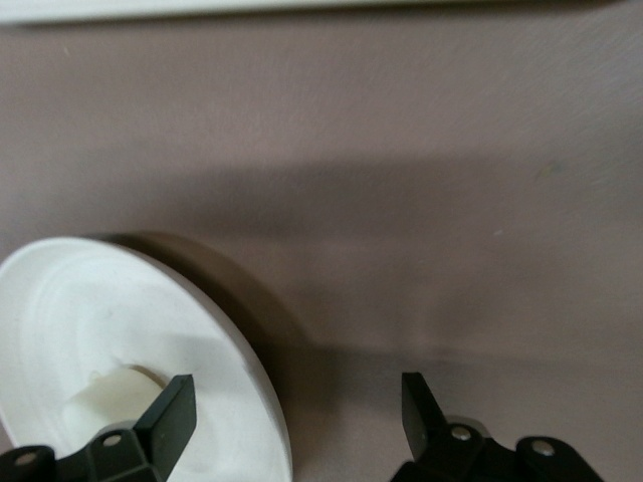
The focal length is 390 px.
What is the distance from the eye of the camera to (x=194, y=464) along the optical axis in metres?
0.211

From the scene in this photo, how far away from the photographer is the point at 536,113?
0.400 ft

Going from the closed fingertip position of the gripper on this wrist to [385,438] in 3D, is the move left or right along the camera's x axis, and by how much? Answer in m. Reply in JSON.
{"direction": "right", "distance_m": 0.038}

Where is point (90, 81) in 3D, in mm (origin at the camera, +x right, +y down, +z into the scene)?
(-111, -76, 183)

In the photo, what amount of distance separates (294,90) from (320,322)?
0.096 m

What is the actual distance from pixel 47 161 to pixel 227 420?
0.548 ft

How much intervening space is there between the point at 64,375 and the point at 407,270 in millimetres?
218

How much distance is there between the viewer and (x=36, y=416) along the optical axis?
0.244m

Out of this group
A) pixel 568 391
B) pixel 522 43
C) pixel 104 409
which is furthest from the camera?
pixel 104 409

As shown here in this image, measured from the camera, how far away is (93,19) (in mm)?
173

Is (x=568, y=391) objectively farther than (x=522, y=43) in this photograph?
Yes

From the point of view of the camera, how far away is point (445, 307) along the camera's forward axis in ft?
0.487

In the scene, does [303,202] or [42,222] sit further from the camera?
[42,222]

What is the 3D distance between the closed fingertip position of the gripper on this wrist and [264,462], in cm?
5.4

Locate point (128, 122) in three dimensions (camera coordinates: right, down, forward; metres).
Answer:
(-0.092, -0.057, 0.181)

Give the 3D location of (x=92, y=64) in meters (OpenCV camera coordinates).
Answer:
(-0.108, -0.083, 0.180)

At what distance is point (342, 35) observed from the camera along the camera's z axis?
0.447 ft

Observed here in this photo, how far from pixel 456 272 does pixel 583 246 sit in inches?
1.62

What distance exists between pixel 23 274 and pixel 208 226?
11.1 cm

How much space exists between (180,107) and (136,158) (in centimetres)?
3.7

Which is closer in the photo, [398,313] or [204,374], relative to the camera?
[398,313]

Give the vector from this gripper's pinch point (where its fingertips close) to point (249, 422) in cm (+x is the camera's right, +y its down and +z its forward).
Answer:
(-2.4, 2.5, 1.9)

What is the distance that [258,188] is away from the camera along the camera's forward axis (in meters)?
0.165

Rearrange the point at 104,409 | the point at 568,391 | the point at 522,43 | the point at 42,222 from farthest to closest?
the point at 42,222 → the point at 104,409 → the point at 568,391 → the point at 522,43

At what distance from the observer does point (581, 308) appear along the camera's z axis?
13.1cm

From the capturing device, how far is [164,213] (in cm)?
18.7

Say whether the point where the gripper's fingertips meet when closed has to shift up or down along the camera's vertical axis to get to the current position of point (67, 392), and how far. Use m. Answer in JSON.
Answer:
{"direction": "down", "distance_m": 0.032}
